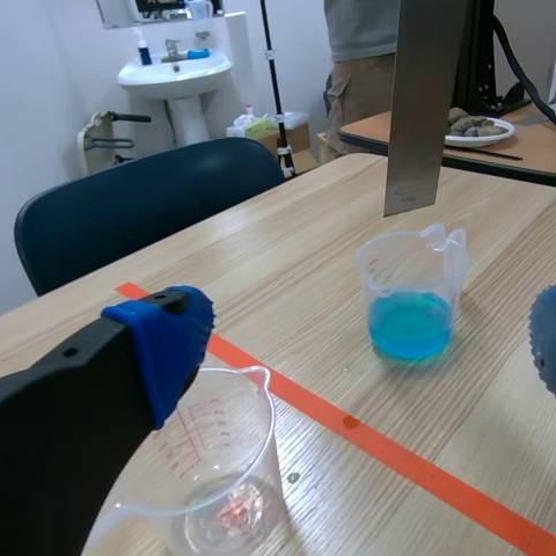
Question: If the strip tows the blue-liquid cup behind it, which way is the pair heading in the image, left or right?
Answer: right

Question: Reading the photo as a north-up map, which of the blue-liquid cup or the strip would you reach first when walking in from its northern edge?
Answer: the blue-liquid cup

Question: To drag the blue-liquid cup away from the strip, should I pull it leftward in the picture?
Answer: yes

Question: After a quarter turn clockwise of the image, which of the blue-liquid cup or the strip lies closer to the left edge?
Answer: the strip

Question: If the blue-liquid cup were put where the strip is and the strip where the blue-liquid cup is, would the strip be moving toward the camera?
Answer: no

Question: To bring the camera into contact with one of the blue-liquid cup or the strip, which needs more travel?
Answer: the blue-liquid cup

